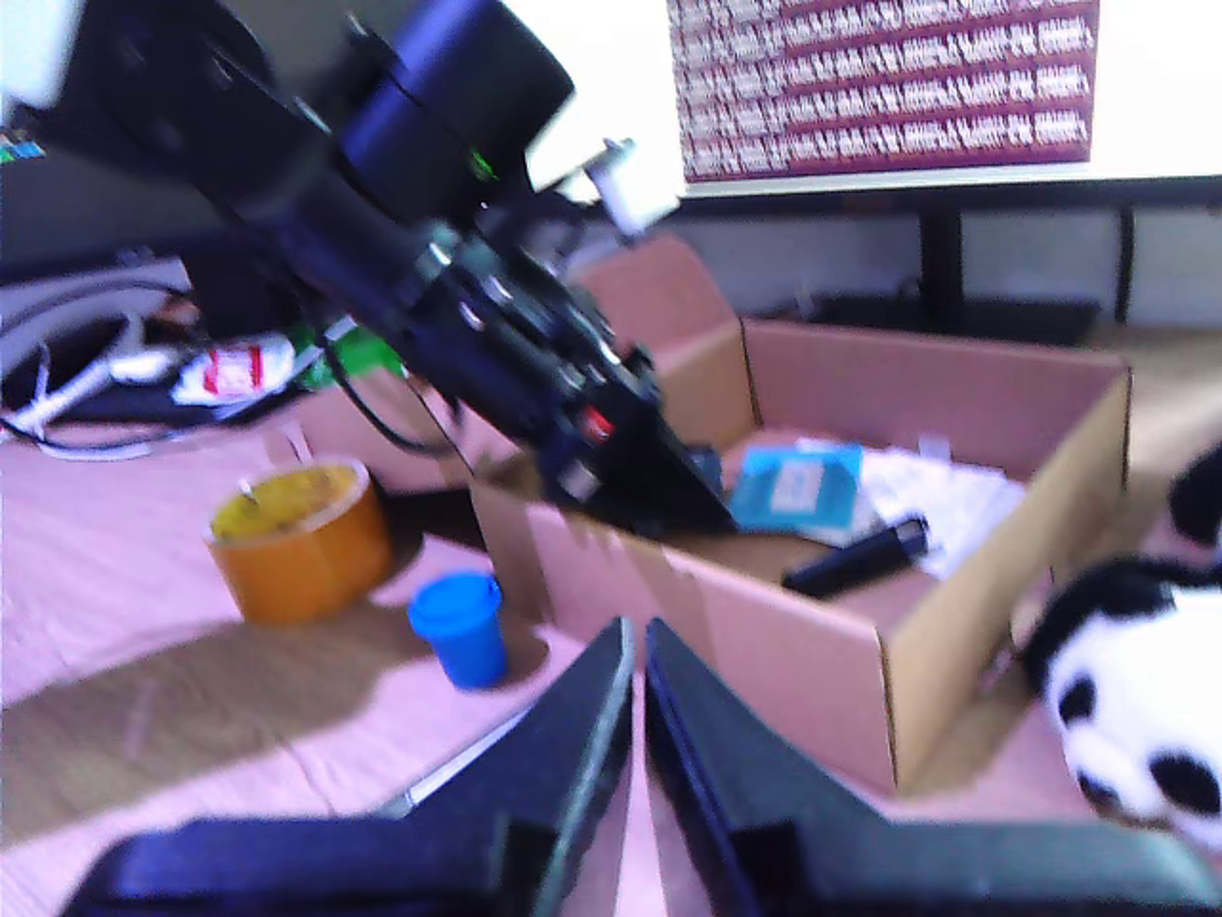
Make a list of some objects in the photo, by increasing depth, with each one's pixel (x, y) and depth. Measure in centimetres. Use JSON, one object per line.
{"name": "panda plush toy", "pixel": [1125, 660], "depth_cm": 25.0}
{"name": "cardboard box", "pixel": [867, 682], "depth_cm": 25.8}
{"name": "blue plastic cup", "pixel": [459, 614], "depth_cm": 34.5}
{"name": "black marker", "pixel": [867, 558], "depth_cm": 36.6}
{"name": "white paper", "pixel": [961, 505], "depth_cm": 40.7}
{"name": "orange tape roll", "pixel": [306, 543], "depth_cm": 42.1}
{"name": "blue square packet", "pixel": [776, 490], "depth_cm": 44.8}
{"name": "computer monitor", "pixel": [932, 109], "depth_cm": 45.0}
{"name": "cardboard box", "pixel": [325, 423], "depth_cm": 47.8}

